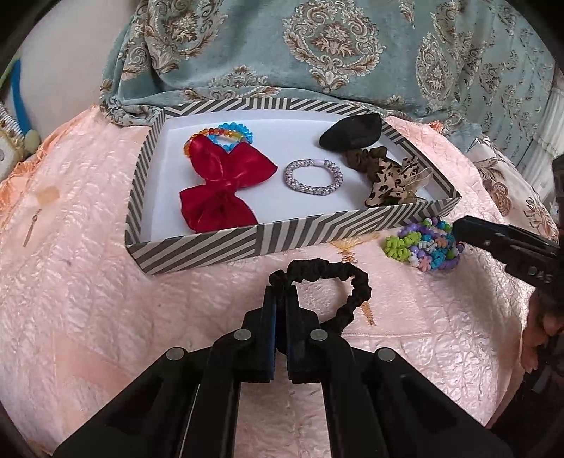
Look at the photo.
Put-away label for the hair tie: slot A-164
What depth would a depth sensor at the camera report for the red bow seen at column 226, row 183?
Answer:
16.2 cm.
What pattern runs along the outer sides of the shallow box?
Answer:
Diagonal stripes
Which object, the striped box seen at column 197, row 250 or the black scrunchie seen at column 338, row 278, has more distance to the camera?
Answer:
The black scrunchie.
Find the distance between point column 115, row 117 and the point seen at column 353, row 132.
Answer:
39.9 cm.
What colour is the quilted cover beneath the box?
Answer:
Pale pink
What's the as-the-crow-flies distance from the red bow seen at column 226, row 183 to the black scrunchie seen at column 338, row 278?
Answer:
11.0 cm.
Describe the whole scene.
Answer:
A shallow white-lined box holding hair accessories and beaded bands sits on a pink quilted cover, with a patterned cloth behind it. A black gripper in the foreground is at a dark twisted hair tie, and a hand and another black device are at the right edge.
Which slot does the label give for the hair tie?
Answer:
The label gives slot A-164.
